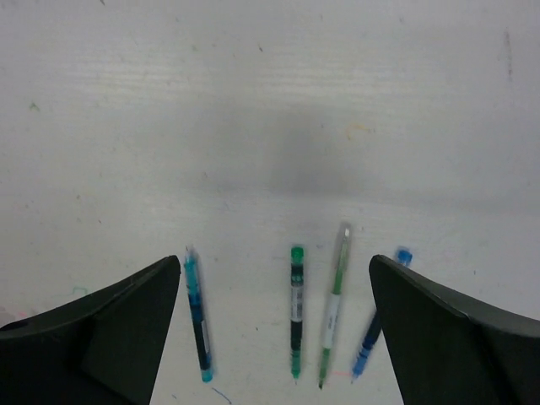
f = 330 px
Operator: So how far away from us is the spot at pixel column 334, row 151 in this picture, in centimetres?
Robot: The spot at pixel column 334, row 151 is at a depth of 22.8 centimetres.
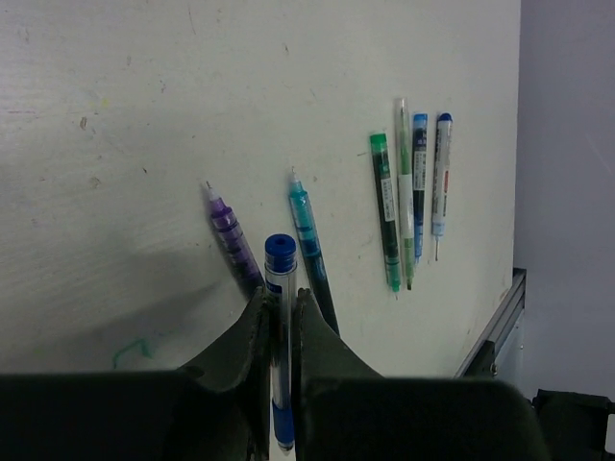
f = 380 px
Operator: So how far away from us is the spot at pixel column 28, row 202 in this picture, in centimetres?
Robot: The spot at pixel column 28, row 202 is at a depth of 10.8 centimetres.
